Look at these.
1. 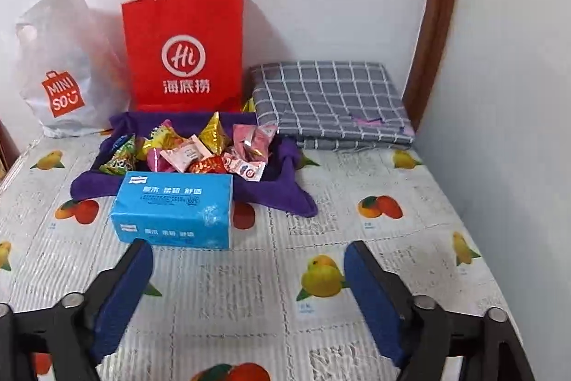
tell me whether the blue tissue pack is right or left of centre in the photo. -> Left.
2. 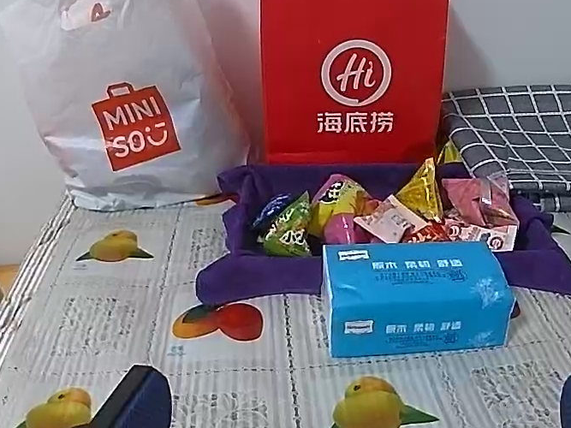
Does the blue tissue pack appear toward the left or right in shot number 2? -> Right.
